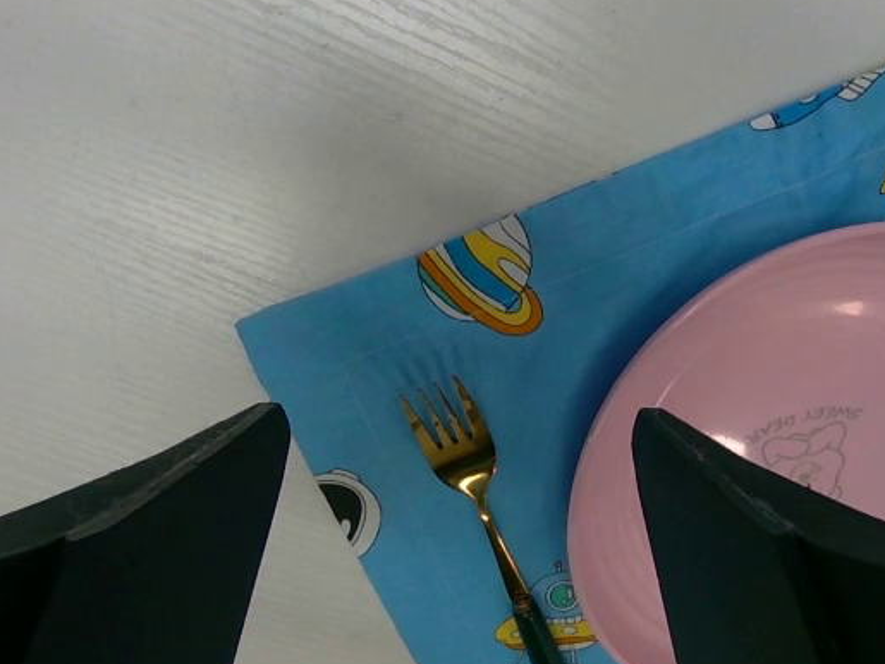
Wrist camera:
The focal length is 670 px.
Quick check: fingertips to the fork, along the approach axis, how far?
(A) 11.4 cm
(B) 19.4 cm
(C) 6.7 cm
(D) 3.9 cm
D
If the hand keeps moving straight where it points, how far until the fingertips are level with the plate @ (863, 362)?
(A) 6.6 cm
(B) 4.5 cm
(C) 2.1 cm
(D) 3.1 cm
A
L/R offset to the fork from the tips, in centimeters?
Left: 0.4 cm
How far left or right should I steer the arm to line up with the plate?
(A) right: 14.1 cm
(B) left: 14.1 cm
A
